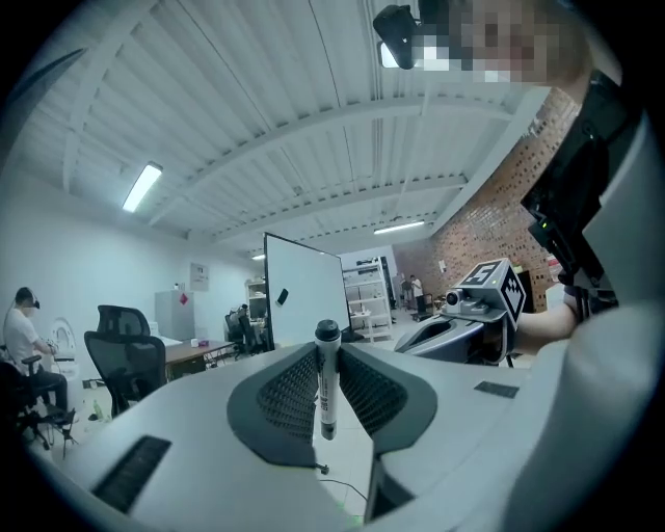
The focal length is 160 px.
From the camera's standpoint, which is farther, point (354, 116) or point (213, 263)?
point (213, 263)

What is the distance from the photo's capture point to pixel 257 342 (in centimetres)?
245.7

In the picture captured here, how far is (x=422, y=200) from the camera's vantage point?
3053 millimetres

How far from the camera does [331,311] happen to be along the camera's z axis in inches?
62.24

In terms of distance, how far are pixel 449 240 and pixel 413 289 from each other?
209.3 centimetres

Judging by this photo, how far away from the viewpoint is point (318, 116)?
120.1 centimetres

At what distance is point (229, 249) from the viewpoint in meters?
3.842

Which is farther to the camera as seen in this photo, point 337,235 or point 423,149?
point 337,235

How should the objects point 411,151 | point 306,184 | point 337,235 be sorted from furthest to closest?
point 337,235 > point 306,184 > point 411,151

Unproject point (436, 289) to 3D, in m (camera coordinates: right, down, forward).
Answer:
(3.328, 0.854, 4.235)

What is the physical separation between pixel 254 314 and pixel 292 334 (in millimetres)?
3693

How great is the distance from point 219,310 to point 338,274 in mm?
3112

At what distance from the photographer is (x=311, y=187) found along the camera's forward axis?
238.4cm

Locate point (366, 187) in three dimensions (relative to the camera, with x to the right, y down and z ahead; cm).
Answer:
(65.3, -129.3, 254.1)

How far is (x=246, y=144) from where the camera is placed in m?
1.375

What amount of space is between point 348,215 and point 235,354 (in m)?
4.177

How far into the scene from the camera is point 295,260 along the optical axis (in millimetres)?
1268

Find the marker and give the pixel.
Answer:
(327,387)
